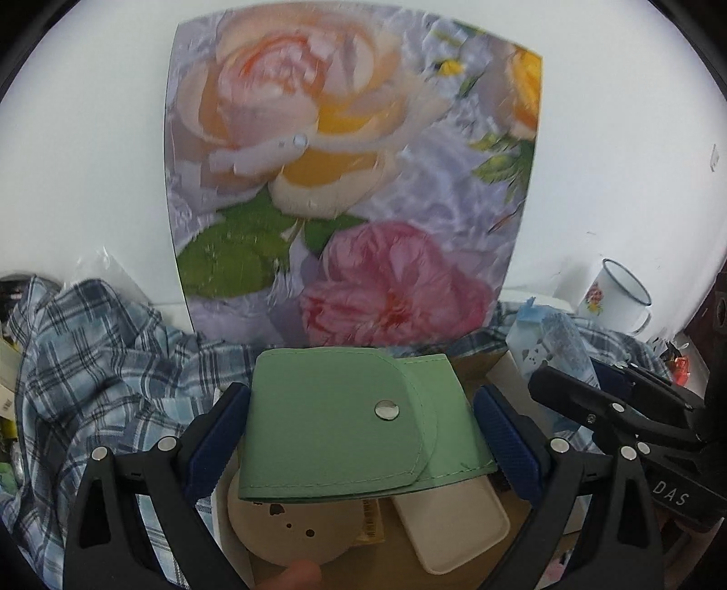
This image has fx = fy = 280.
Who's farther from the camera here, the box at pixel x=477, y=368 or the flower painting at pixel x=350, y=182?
the box
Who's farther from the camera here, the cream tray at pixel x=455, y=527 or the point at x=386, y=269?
the point at x=386, y=269
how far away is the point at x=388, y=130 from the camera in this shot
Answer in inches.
6.4 inches
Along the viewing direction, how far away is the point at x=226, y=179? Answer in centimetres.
16.8 centimetres
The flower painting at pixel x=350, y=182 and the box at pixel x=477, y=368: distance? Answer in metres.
0.184 metres
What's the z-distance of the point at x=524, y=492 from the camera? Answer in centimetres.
6.0 centimetres
